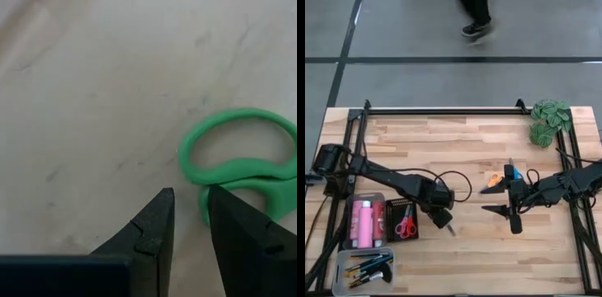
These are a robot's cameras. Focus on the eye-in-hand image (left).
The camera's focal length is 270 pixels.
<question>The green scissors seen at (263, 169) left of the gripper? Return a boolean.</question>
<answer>False</answer>
